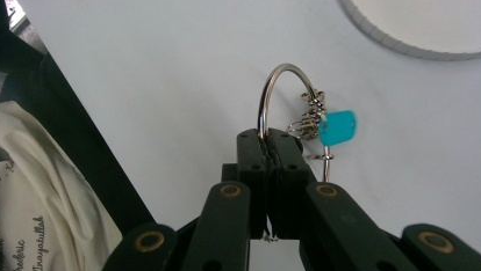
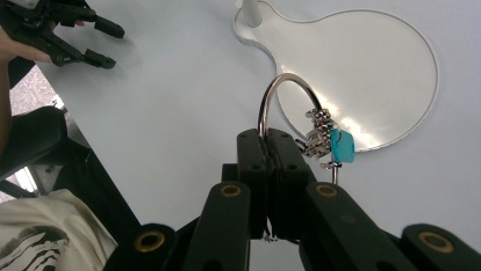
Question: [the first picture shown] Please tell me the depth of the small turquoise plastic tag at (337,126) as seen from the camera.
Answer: Roughly 18.1 centimetres from the viewpoint.

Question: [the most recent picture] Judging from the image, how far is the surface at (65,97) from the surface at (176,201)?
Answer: About 27.2 centimetres apart.

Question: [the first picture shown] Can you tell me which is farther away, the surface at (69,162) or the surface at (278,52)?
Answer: The surface at (69,162) is further.

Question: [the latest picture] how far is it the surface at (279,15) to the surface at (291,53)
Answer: Close to 5.7 centimetres.

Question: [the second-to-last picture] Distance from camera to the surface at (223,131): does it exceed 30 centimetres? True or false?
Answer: false

